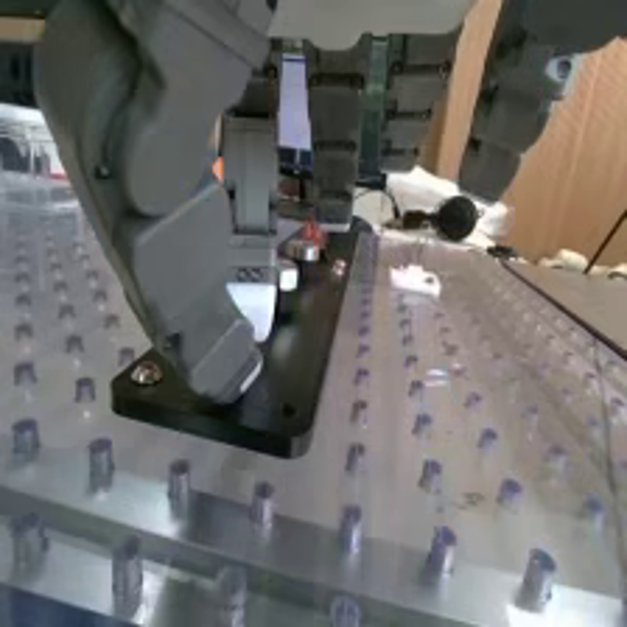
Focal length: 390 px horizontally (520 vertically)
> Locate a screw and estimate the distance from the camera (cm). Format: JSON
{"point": [146, 373], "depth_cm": 13.5}
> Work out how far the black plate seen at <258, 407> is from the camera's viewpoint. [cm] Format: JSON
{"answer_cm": 12.9}
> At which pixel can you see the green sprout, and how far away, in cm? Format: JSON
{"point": null, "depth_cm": null}
